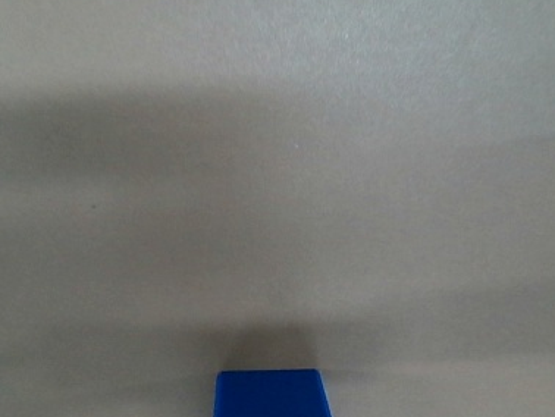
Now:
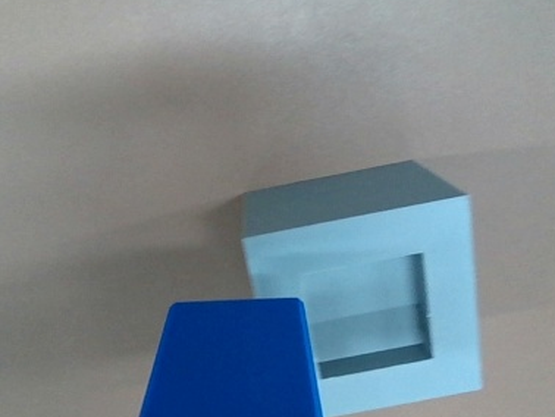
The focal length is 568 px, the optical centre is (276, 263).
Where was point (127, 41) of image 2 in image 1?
out of view
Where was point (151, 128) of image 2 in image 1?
out of view
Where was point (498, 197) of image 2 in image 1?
out of view
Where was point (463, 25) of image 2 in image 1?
out of view
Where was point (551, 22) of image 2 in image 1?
out of view
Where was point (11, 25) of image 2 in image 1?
out of view
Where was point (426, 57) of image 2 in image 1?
out of view
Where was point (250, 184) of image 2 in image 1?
out of view
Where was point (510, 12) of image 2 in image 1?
out of view
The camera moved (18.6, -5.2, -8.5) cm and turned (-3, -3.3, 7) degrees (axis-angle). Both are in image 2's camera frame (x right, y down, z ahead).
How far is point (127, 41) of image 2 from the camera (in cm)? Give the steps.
Same point in image 1: out of view, so can't triangulate
Depth by eye ≈ 26.8 cm
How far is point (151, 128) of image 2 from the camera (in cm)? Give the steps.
Same point in image 1: out of view, so can't triangulate
Depth by eye ≈ 28.3 cm
